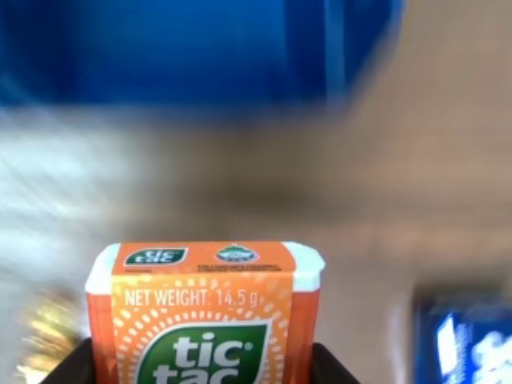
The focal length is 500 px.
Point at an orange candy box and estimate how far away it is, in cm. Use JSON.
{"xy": [204, 318], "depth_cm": 7.6}
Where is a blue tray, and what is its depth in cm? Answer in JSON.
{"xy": [20, 2], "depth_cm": 18.8}
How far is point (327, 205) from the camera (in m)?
0.21
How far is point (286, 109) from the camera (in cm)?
20.2
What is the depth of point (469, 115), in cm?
21.0
